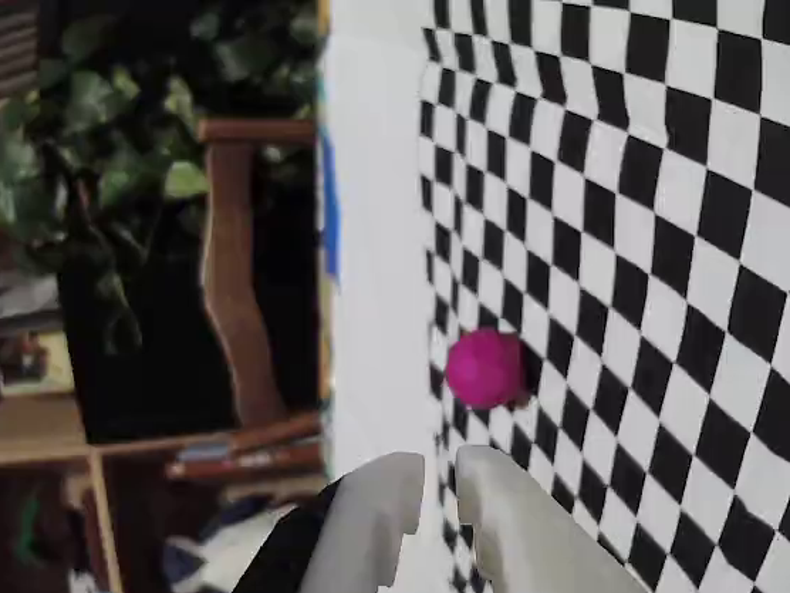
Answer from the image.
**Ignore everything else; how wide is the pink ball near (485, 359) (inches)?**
1.2 inches

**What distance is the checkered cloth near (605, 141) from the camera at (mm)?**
238 millimeters

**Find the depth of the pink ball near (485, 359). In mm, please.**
307 millimeters

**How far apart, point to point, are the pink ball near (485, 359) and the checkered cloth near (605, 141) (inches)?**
4.1 inches

